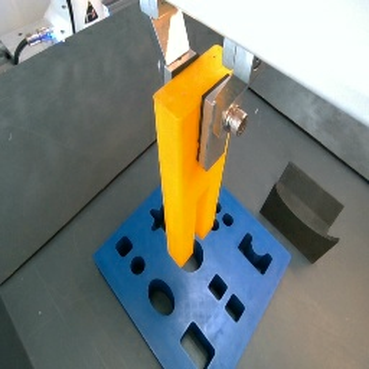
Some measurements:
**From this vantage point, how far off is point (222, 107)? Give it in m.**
Depth: 0.114 m.

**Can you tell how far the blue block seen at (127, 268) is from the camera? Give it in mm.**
Roughly 342 mm from the viewpoint.

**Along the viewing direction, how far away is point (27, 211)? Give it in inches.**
It's roughly 14.8 in from the lens.

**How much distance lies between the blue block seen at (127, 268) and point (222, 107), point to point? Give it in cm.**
approx 27.8 cm

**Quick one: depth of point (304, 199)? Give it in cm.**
46.4 cm from the camera.

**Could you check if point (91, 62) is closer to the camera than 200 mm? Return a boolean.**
False

